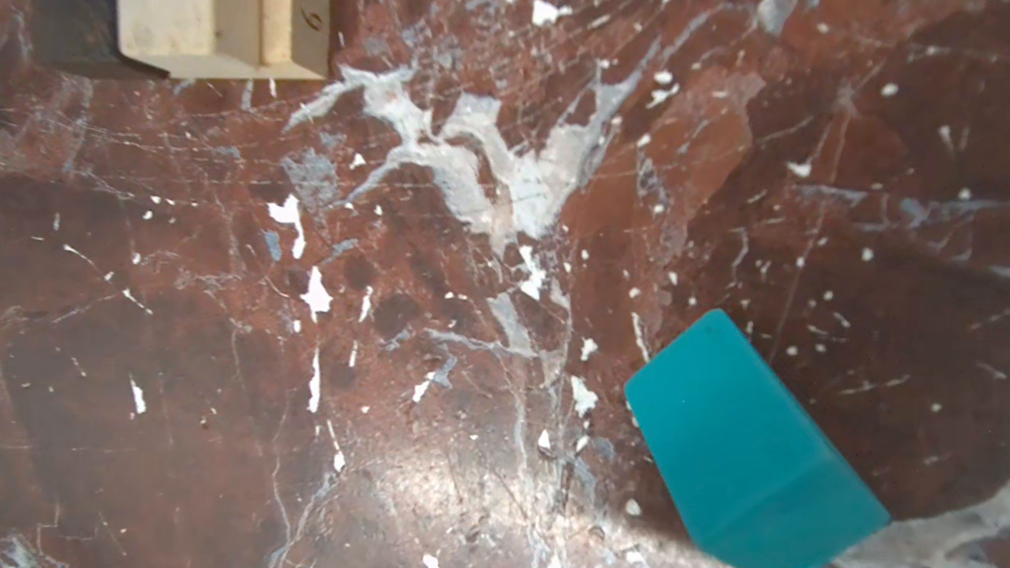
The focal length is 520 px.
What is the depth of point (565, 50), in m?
0.124
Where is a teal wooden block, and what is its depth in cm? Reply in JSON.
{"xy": [773, 501], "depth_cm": 9.5}
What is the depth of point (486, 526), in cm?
14.5
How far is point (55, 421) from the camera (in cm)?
19.3
